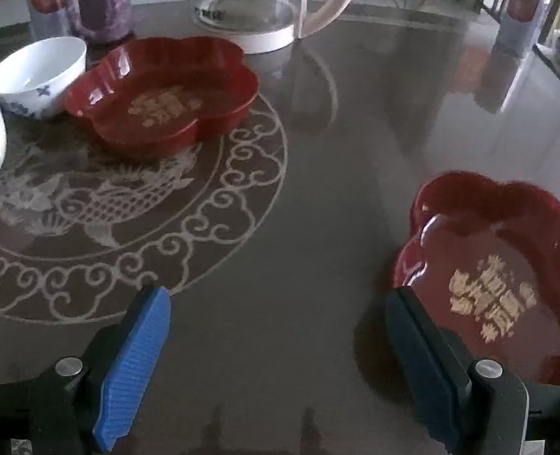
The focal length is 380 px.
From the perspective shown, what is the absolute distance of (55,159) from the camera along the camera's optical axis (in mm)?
304

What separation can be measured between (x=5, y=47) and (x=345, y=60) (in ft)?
1.693

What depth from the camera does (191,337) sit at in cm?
22.4

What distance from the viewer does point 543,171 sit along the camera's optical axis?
1.104 ft

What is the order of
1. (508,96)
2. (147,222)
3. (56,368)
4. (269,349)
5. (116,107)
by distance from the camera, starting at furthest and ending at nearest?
(508,96)
(116,107)
(147,222)
(269,349)
(56,368)

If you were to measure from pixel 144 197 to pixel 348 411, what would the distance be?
21.2cm

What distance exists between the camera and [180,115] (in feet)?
1.107

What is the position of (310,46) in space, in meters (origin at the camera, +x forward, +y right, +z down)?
(0.441, 0.039, -0.224)

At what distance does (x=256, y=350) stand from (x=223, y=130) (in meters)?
0.181

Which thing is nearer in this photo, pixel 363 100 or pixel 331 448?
pixel 331 448

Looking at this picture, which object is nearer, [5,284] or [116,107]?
[5,284]

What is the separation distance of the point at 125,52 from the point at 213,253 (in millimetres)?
246

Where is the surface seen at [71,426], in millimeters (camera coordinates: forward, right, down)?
(59, -39, 39)

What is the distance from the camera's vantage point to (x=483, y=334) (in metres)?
0.219

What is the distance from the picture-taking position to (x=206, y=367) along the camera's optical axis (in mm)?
214

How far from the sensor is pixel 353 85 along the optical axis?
15.49 inches

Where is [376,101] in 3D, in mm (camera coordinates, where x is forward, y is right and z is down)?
(379, 102, -130)

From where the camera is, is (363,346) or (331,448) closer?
(331,448)

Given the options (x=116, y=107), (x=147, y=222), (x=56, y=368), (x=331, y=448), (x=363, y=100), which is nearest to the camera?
(x=56, y=368)

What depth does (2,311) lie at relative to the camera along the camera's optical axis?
0.216 metres

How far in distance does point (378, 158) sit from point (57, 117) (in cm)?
32.3

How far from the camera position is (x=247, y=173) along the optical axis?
1.007 ft

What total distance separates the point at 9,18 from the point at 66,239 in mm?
2472
